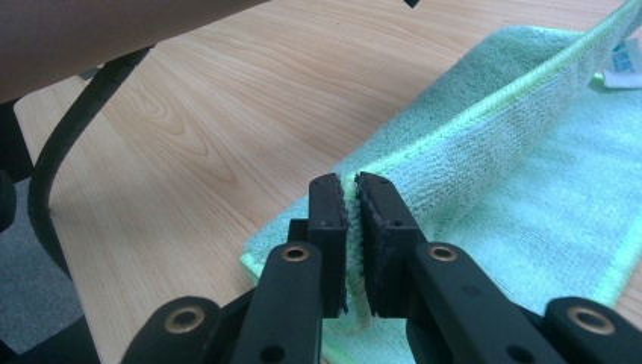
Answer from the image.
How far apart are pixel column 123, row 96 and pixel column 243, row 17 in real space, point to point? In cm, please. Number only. 18.7
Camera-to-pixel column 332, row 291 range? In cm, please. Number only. 7.6
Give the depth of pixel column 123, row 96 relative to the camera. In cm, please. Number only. 31.5
